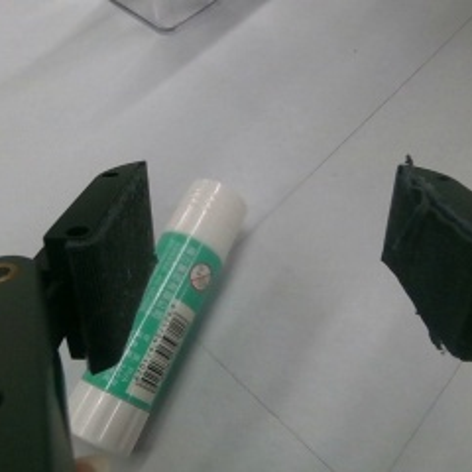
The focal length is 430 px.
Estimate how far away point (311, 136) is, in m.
0.203
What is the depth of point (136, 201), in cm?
9.5
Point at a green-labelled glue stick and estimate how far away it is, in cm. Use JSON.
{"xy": [154, 319], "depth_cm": 13.8}
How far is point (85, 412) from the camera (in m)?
0.126
